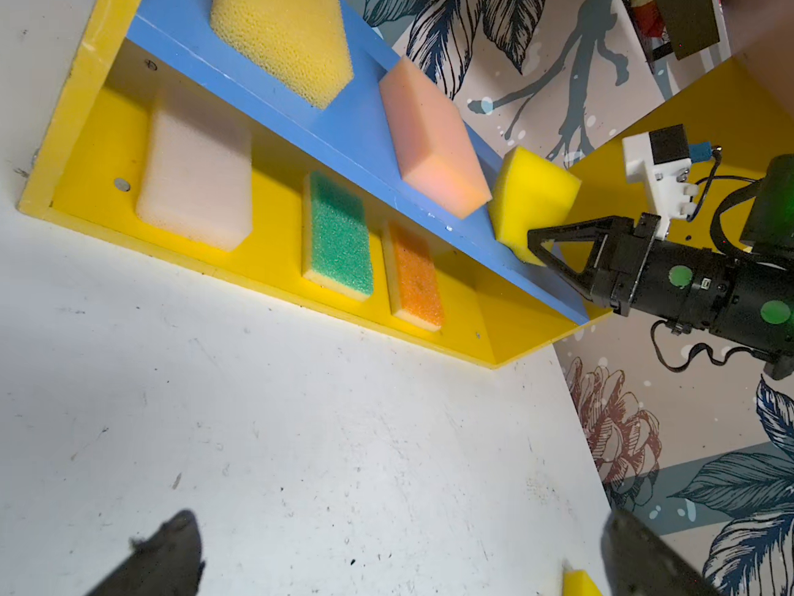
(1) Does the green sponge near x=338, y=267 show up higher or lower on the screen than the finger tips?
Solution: In the picture, the green sponge near x=338, y=267 appears higher than the finger tips.
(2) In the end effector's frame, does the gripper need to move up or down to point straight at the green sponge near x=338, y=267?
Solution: It's down in the gripper's frame.
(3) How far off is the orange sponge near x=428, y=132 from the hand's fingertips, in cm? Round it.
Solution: The gap is 24 cm.
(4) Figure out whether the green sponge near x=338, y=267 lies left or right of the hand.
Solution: Left, no doubt.
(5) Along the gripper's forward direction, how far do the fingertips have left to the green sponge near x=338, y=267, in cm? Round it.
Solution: It's 28 cm.
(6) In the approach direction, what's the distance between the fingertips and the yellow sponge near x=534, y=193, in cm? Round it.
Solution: I'd say 31 cm.
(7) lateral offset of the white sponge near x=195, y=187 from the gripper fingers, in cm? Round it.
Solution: Looks like 14 cm to the left.
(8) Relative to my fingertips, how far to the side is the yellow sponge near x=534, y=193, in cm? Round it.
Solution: I'd say 13 cm to the right.
